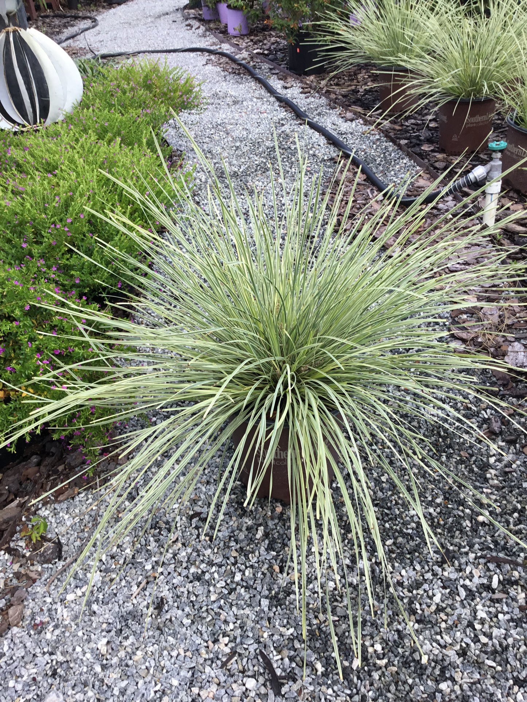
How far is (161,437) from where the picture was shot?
1.06m

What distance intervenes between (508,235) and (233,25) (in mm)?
5224

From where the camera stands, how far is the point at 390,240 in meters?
2.38

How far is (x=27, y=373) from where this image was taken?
56.2 inches

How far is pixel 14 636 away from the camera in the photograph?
3.89 ft

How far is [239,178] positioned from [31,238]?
147 cm

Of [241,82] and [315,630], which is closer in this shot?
[315,630]

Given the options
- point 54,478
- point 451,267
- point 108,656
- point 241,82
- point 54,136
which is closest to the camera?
point 108,656

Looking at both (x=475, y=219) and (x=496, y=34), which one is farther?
(x=496, y=34)

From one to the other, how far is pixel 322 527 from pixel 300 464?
36 cm

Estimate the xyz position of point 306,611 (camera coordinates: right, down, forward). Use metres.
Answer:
(0.10, 0.62, 1.16)

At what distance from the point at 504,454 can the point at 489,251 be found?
1145 millimetres

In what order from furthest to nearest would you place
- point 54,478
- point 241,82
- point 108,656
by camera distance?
point 241,82, point 54,478, point 108,656

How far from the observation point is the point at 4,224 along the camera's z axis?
5.77ft

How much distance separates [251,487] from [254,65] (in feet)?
15.9

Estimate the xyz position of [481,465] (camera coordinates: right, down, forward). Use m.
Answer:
(0.64, 0.33, 1.42)

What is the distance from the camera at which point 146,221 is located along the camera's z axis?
224 cm

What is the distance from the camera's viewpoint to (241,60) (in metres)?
4.93

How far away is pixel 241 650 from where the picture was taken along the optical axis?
1.12 metres

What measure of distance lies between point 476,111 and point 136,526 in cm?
272

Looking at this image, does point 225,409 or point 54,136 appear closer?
point 225,409

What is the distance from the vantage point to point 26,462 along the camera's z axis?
5.22 ft

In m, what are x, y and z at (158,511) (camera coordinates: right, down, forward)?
(-0.30, 0.46, 1.40)
